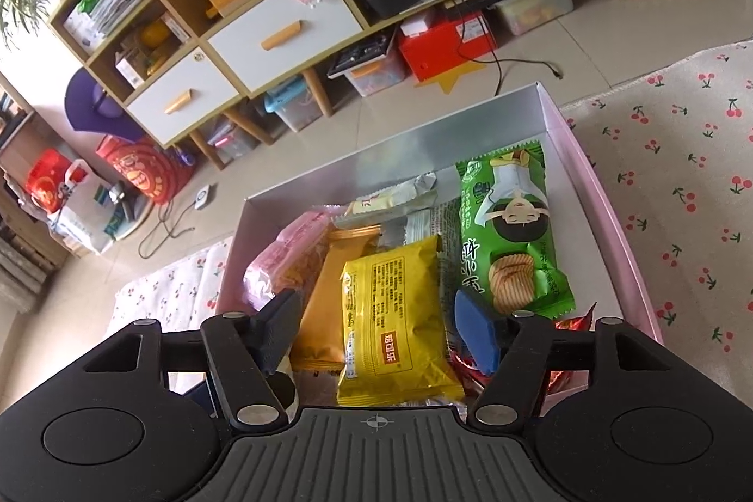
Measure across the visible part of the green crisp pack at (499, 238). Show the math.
Real size: about 4.6 cm
Edge pixels: (461, 246), (550, 228)
Size in pixels = sqrt((550 - 461)^2 + (246 - 228)^2) = 91 px
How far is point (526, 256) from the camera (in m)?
0.186
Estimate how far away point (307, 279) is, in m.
0.257
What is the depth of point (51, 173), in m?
1.293
